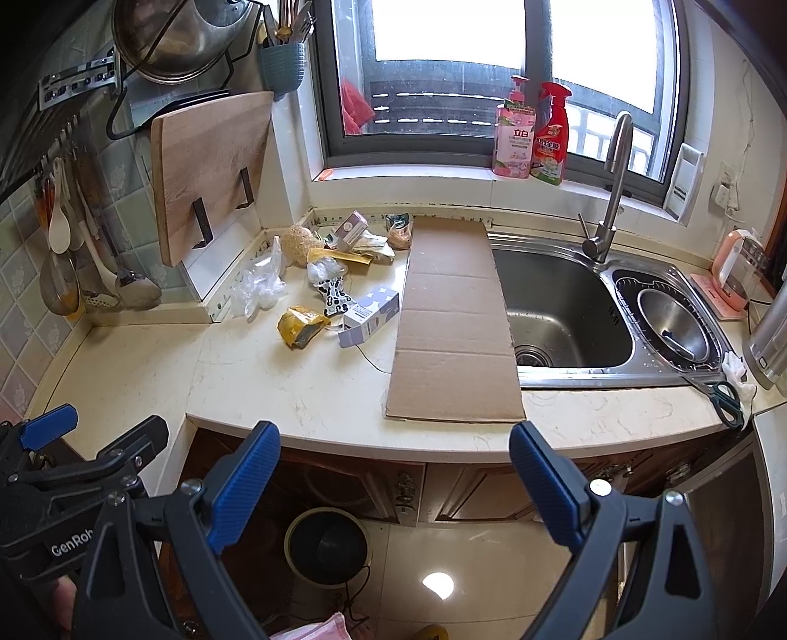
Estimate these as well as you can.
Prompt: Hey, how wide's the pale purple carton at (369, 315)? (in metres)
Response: roughly 0.051 m

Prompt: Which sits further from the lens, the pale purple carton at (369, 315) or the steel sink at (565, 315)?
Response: the steel sink

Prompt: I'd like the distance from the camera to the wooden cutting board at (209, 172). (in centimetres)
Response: roughly 33.3 cm

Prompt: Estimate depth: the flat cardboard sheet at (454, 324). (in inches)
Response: roughly 16.5 in

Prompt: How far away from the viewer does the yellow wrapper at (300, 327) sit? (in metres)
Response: roughly 0.390 m

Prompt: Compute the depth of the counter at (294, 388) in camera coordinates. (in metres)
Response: roughly 0.368 m

